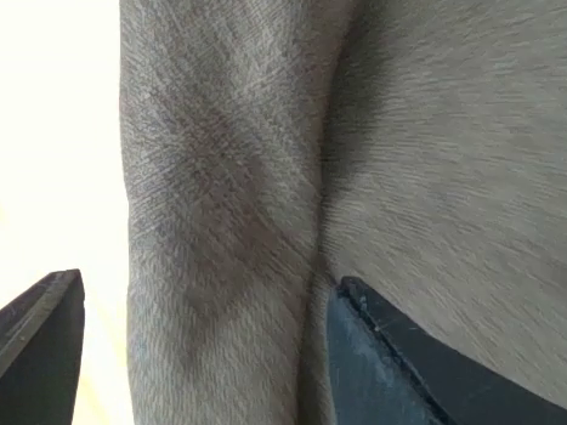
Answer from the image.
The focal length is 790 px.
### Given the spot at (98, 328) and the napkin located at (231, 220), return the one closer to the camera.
The napkin located at (231, 220).

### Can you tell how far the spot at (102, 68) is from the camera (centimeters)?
22 centimeters.

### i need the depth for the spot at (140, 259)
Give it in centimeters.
18 centimeters.

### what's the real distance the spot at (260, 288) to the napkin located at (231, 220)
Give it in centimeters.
2 centimeters.

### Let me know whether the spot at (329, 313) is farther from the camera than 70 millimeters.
Yes.

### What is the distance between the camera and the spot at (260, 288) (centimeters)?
19 centimeters.

